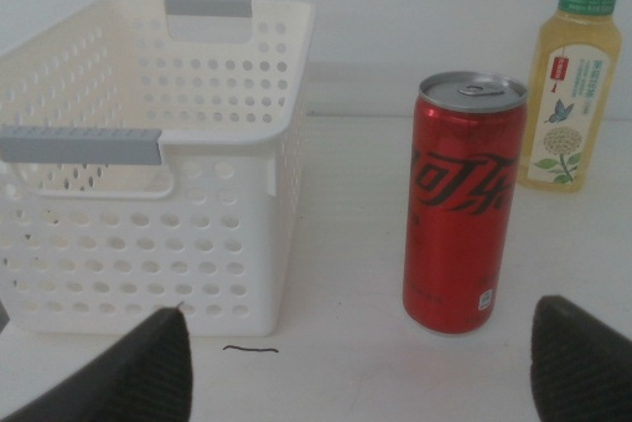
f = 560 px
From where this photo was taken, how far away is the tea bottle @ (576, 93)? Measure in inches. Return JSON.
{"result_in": 16.9}
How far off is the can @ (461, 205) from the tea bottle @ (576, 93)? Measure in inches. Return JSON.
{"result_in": 8.1}
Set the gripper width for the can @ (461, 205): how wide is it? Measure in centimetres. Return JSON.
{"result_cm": 5.2}
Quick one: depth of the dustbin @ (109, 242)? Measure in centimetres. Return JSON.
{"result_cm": 28.4}
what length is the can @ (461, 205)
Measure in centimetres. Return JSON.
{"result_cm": 15.1}
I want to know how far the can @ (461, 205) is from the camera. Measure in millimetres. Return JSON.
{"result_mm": 286}
